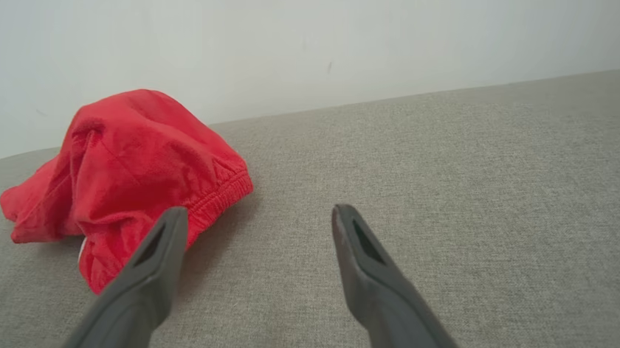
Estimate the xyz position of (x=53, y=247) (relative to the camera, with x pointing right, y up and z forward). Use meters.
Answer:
(-0.194, -0.055, 0.251)

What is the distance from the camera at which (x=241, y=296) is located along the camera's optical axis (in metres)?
0.194

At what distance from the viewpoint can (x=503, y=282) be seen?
0.584 feet

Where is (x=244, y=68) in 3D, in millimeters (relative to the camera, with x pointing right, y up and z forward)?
(-100, 160, 563)

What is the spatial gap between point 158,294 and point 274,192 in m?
0.190

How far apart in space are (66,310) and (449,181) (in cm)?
25.8

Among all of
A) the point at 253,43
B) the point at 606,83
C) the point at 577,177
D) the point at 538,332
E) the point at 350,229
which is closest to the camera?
the point at 350,229

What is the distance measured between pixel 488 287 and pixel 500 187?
3.10 inches

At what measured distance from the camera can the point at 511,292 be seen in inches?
6.81

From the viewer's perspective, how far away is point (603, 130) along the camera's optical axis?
0.270 metres

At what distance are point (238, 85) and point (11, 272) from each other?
16.27 inches

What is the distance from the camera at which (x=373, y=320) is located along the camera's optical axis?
7.7 cm

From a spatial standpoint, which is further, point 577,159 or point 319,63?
point 319,63

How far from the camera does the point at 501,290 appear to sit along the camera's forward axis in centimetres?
17.5

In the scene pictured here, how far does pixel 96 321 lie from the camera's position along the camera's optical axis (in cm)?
6.5

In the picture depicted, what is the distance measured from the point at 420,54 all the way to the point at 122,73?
46.0cm

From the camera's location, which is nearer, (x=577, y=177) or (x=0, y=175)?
(x=577, y=177)

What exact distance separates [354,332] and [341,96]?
0.440 m

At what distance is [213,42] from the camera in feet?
1.794

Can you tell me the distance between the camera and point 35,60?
0.589 m

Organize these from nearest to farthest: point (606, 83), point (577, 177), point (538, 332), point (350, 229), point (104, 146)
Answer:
point (350, 229), point (538, 332), point (104, 146), point (577, 177), point (606, 83)

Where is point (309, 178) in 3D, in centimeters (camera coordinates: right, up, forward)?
(0.0, -0.4, 27.7)

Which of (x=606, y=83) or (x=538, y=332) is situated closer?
(x=538, y=332)
